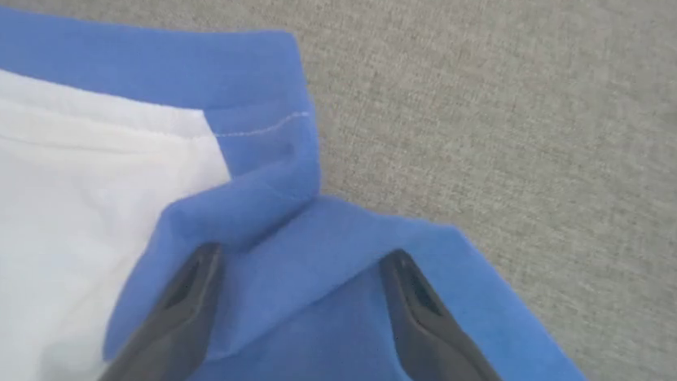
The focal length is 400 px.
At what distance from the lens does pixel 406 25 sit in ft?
0.437

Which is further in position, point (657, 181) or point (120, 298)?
point (657, 181)

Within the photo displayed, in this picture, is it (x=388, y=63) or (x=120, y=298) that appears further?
(x=388, y=63)

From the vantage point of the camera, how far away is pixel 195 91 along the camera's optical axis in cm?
11.0

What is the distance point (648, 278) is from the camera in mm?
121

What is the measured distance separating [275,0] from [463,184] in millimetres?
81

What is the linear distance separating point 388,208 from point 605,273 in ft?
0.207

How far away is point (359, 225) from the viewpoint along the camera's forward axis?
0.328 ft

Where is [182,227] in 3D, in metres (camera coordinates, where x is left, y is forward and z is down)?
(0.039, 0.098, 0.009)

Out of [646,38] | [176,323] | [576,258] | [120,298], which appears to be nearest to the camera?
[176,323]

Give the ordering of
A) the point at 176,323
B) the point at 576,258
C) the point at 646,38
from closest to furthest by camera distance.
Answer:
the point at 176,323
the point at 576,258
the point at 646,38

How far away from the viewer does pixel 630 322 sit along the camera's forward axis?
11.6 cm

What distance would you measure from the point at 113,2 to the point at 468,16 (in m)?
0.112

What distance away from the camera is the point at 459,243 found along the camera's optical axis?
0.108m

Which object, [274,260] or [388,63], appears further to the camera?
[388,63]

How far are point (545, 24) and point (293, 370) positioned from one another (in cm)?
13.3

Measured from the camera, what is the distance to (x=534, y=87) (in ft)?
0.437

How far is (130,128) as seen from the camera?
4.25 inches

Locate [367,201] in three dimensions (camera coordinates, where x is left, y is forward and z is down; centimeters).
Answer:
(-0.8, 11.3, 0.3)

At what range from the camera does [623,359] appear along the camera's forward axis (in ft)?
0.370

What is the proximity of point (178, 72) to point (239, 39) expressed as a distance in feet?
0.063

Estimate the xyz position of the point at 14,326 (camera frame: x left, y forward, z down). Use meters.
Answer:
(0.079, 0.086, 0.033)

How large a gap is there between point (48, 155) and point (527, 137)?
0.451ft
